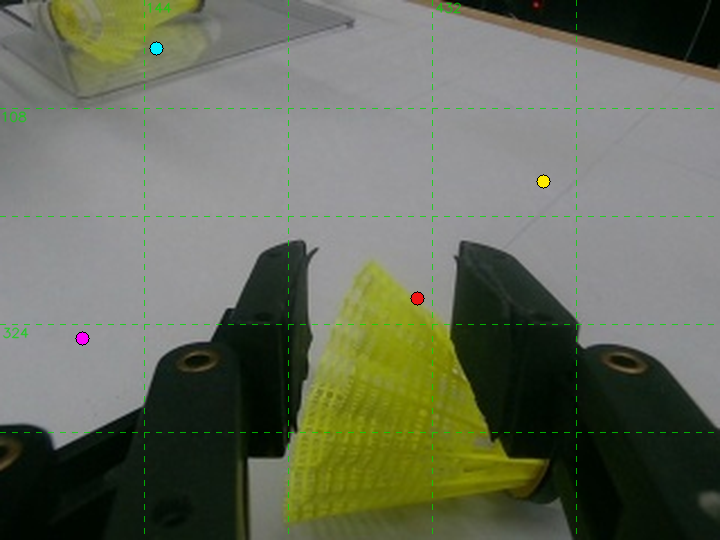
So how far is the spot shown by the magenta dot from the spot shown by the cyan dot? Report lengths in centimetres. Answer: 23.3 cm
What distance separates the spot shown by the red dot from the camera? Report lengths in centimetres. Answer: 19.2 cm
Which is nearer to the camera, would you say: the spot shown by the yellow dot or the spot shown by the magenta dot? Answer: the spot shown by the magenta dot
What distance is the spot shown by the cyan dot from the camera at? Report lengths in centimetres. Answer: 31.8 cm
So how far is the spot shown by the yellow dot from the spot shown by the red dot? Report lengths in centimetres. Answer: 11.5 cm
